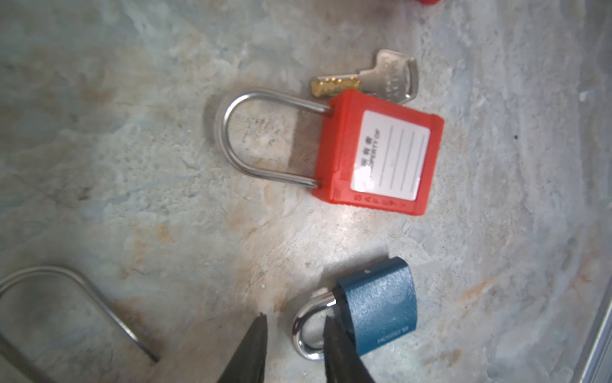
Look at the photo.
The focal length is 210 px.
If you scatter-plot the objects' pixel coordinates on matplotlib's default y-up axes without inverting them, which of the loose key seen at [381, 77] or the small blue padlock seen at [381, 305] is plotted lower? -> the loose key
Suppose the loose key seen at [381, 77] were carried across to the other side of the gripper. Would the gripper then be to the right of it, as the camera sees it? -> yes
